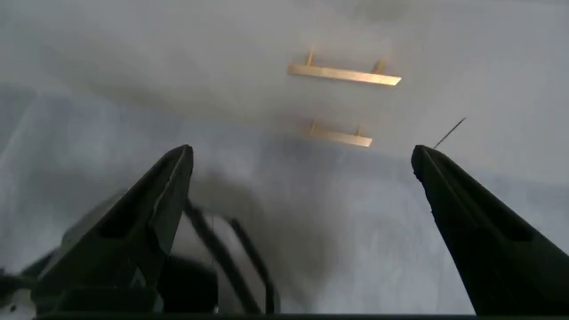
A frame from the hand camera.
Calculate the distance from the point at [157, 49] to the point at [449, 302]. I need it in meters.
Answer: 0.840 m.
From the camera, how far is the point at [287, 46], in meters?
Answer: 0.425 m.
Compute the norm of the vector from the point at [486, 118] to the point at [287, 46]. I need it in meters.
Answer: 0.363 m.
